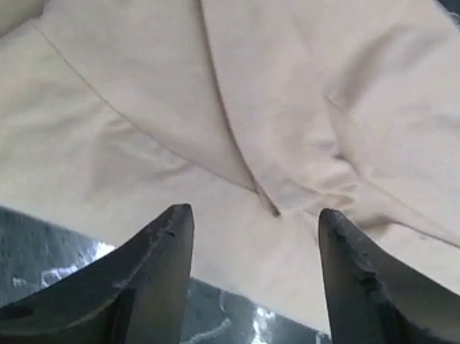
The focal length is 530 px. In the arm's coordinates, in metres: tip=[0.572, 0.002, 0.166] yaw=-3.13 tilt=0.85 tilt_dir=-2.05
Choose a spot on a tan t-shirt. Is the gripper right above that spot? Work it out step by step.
Tan t-shirt: pixel (273, 50)
Going straight down, the gripper lands at: (130, 149)
Error right in the image: about 0.082 m
Error up in the image: about 0.053 m
Image right, in the arm's axes = (cos(yaw), sin(yaw)) = (cos(-3.13), sin(-3.13)) = (-1.000, -0.012)
Image up, in the arm's axes = (-sin(yaw), cos(yaw)) = (0.012, -1.000)
Move = error right * image right + error up * image up = 0.082 * (-1.000, -0.012) + 0.053 * (0.012, -1.000) = (-0.081, -0.054) m
Target = tip + move = (0.572, 0.002) + (-0.081, -0.054) = (0.491, -0.052) m
Length of the move = sqrt((-0.081)^2 + (-0.054)^2) = 0.097 m
Lined up (within 0.02 m)? 0.097 >= 0.02, so no
